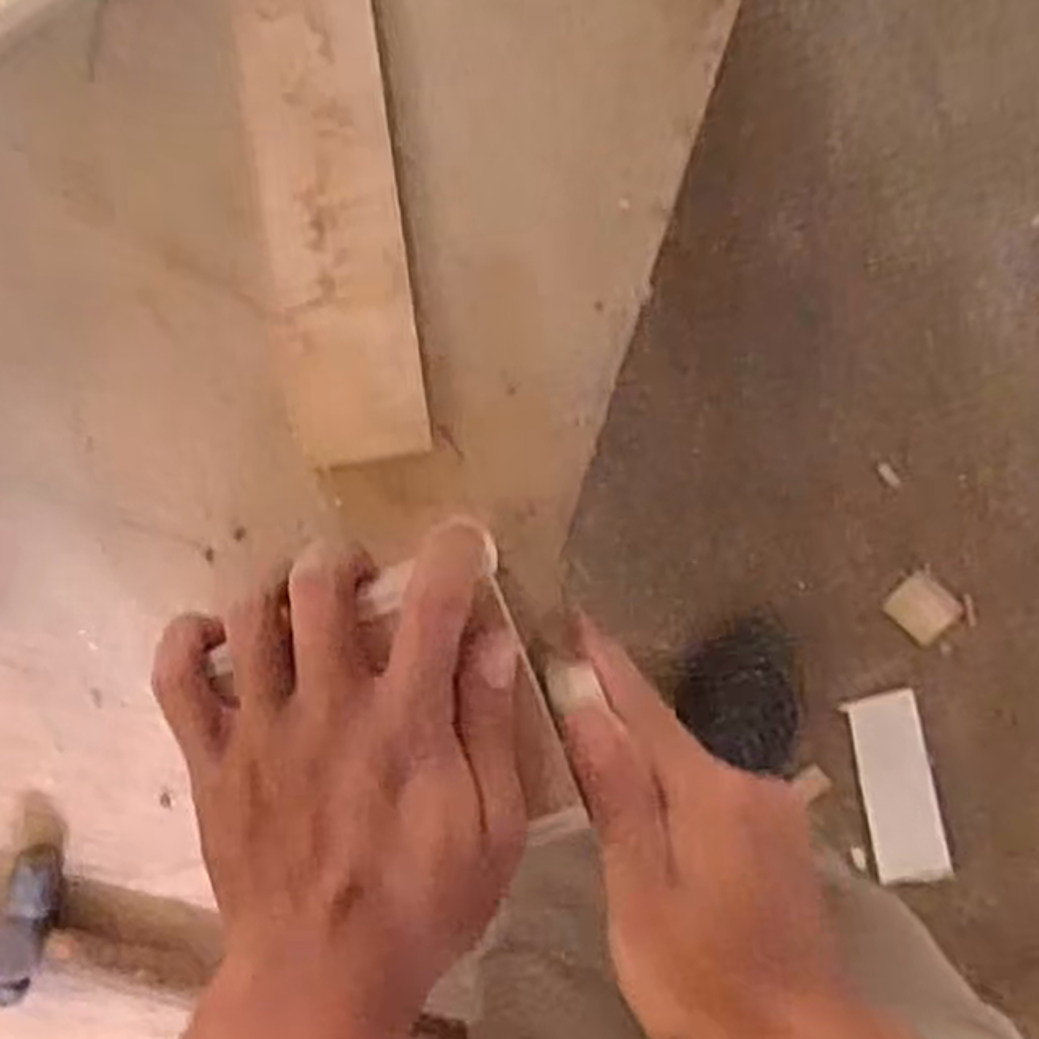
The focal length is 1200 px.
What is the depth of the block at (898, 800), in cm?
123.3
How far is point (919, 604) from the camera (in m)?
1.200
